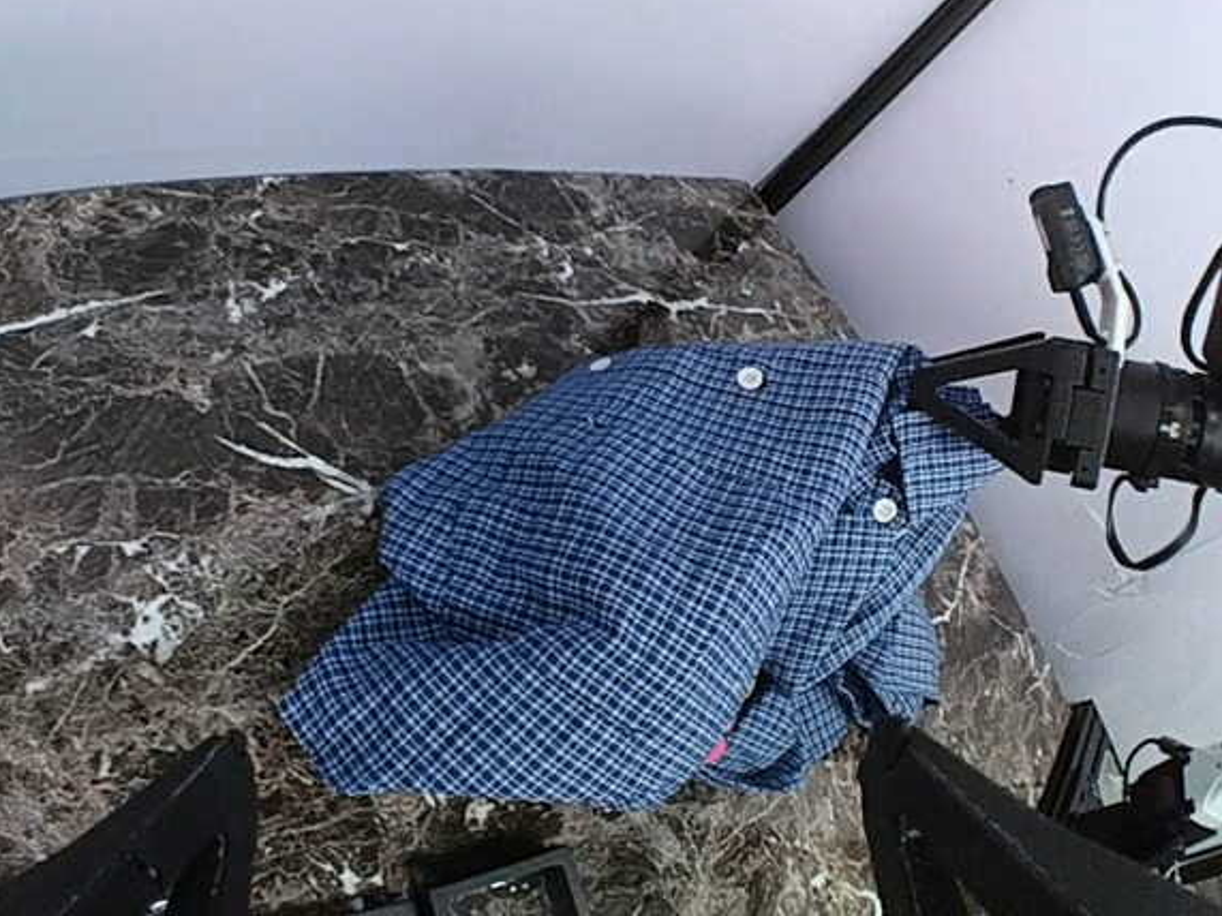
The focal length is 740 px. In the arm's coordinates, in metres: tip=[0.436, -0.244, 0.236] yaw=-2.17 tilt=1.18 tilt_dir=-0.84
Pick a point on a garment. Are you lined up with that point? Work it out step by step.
Garment: pixel (679, 553)
Going straight down, the gripper lands at: (268, 850)
Error right in the image ≈ 0.125 m
Error up in the image ≈ 0.118 m
Image right, in the arm's axes = (cos(yaw), sin(yaw)) = (cos(-2.17), sin(-2.17)) = (-0.564, -0.826)
Image up, in the arm's axes = (-sin(yaw), cos(yaw)) = (0.826, -0.564)
Move = error right × image right + error up × image up = 0.125 × (-0.564, -0.826) + 0.118 × (0.826, -0.564) = (0.027, -0.170) m
New position = tip + move = (0.436, -0.244) + (0.027, -0.170) = (0.463, -0.414) m
Length of the move = √(0.027² + (-0.170)²) = 0.172 m
Lined up (within 0.02 m)? 0.172 ≥ 0.02, so no
